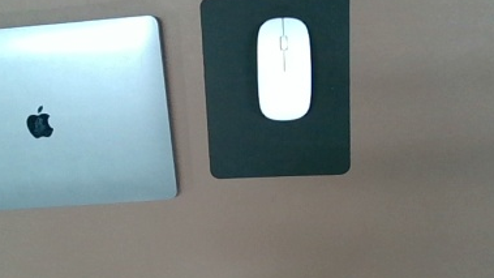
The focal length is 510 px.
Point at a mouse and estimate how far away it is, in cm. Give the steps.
Location: (282, 71)
Opposite edges: (284, 17), (284, 120)
Size in the image = 120 - 17 = 103 px
Real size ≈ 11.4 cm
Depth = focal length * real size / size in the image = 510 * 11.4 / 103 = 56.4 cm
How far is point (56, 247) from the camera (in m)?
0.62
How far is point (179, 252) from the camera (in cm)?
62.3
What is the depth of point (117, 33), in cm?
55.9
